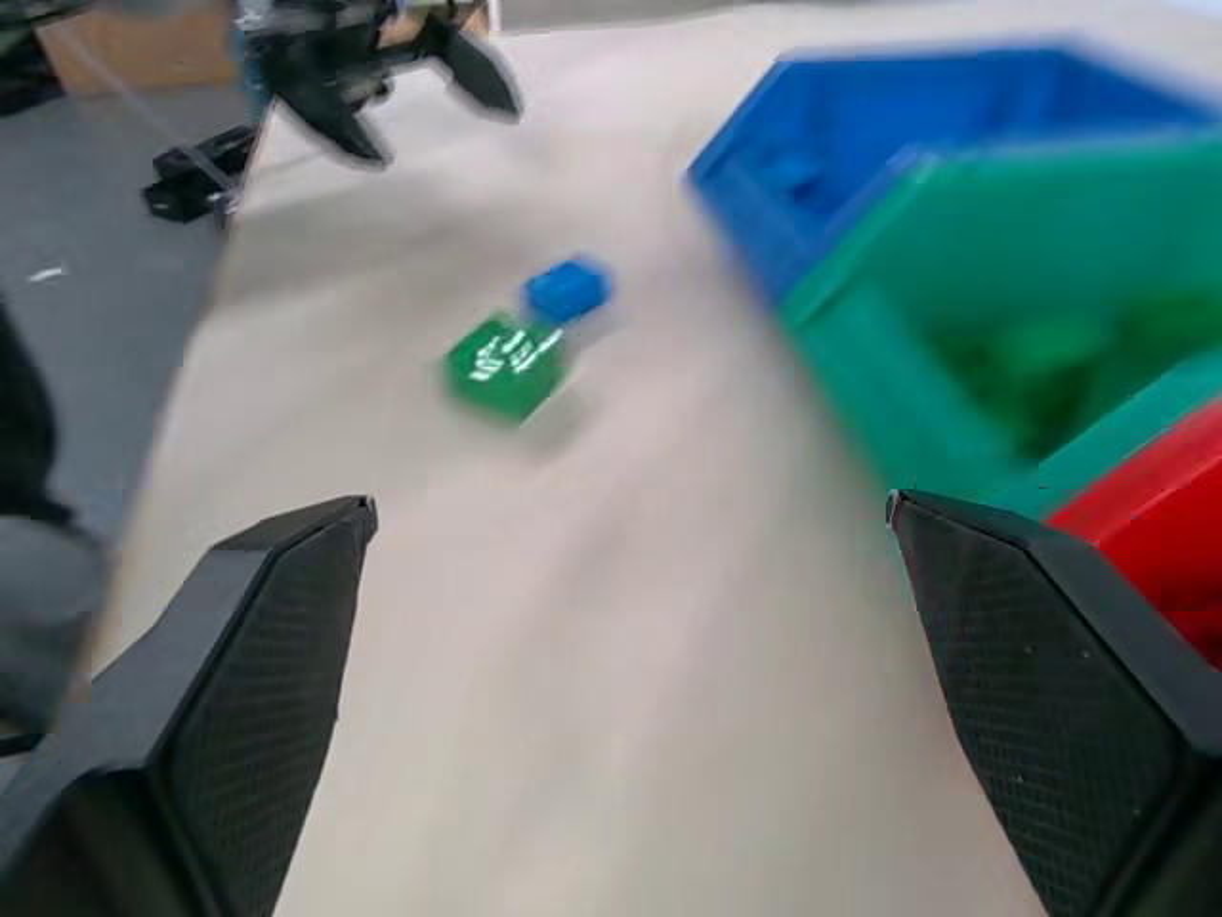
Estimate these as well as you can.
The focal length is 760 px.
In the wrist camera image, does the blue bin @ (816, 144) need to be moved right or left to be at the blue block @ (575, 287)?
left

Which direction, right or left, gets the green block @ (506, 363) over to the blue bin @ (816, 144)?
right

Would the robot find the green block @ (506, 363) too wide for its fingers, which open to 2 cm? Answer yes or no.
yes

Is the blue block @ (575, 287) too wide to fit between the fingers when they open to 5 cm? Answer yes or no.
no

